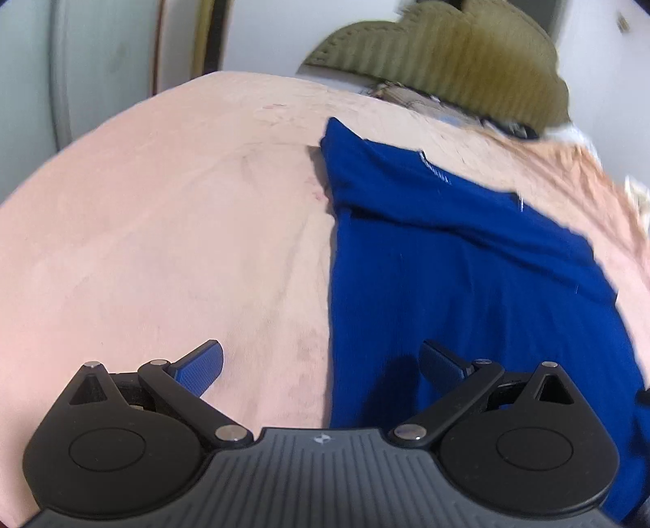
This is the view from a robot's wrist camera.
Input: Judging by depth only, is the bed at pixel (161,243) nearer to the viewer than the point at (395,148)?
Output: yes
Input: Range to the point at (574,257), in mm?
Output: 316 mm
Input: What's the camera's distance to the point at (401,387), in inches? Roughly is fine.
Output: 6 in
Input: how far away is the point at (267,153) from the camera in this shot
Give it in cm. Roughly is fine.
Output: 30 cm
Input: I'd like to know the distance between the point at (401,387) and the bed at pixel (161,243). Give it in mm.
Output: 170 mm
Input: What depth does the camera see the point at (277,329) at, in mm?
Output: 157 mm
